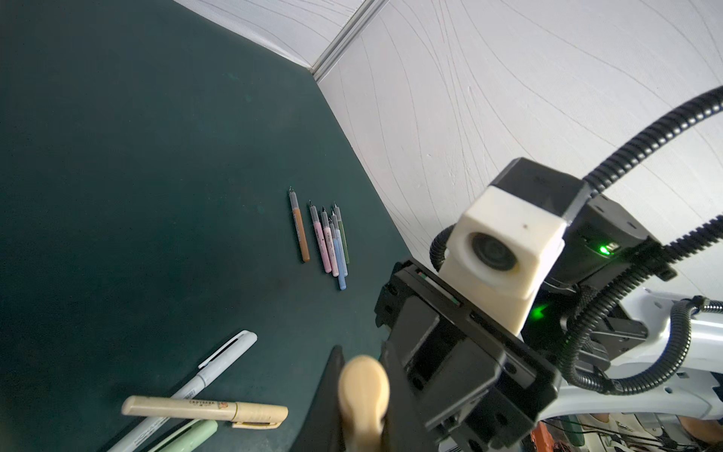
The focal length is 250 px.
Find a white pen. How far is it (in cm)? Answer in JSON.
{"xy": [212, 368], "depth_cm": 22.2}
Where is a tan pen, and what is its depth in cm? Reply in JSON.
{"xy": [257, 416], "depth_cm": 22.8}
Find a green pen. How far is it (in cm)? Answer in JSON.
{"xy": [337, 211], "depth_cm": 48.7}
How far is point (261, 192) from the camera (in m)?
0.375
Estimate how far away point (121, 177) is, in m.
0.248
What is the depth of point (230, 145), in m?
0.374
